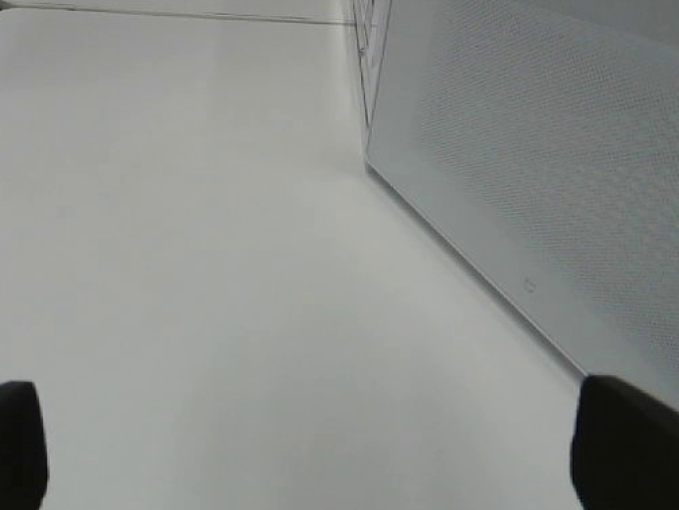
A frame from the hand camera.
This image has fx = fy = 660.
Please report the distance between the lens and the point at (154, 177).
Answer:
50.7 cm
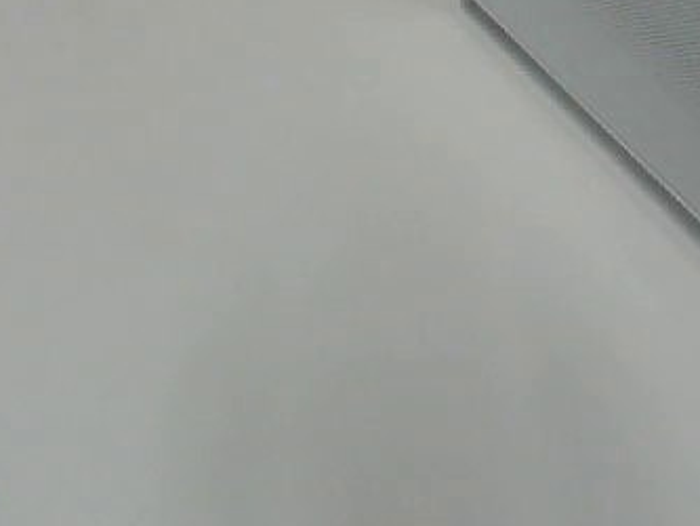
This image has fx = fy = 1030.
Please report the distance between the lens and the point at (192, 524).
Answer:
35.9 cm
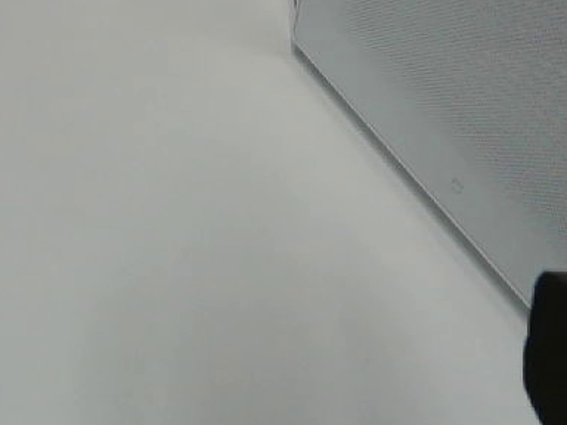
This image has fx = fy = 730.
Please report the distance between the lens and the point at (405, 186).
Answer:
46.4 cm
